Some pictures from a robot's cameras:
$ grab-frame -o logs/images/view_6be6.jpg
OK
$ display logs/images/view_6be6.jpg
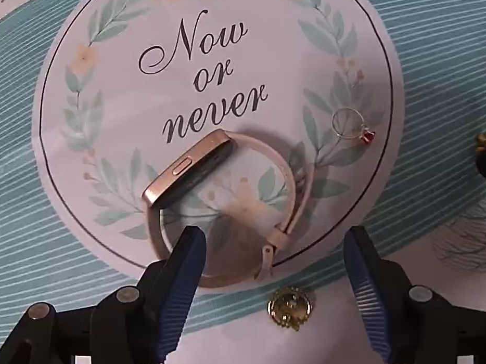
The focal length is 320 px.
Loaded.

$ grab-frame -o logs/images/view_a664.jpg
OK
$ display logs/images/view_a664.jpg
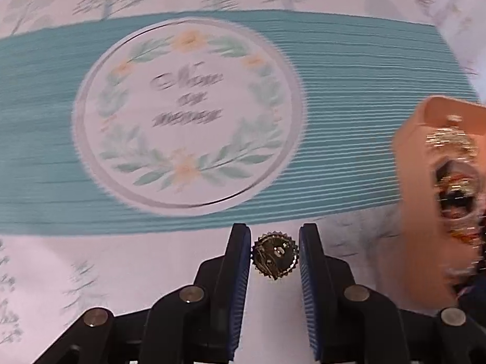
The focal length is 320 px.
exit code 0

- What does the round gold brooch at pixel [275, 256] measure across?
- Maybe 19 mm.
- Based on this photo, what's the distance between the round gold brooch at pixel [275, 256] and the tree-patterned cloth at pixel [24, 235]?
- Approximately 205 mm.
